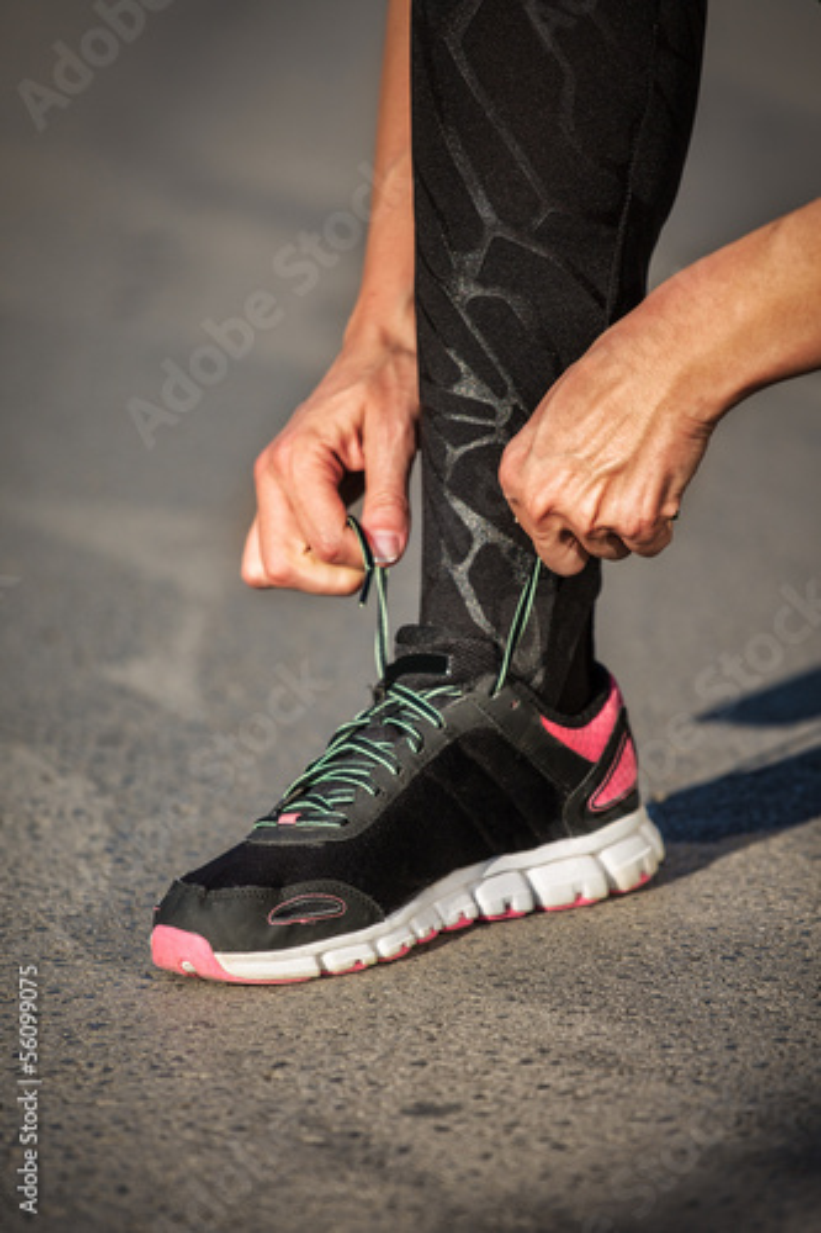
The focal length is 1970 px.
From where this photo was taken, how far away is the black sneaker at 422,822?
Close to 936 millimeters.
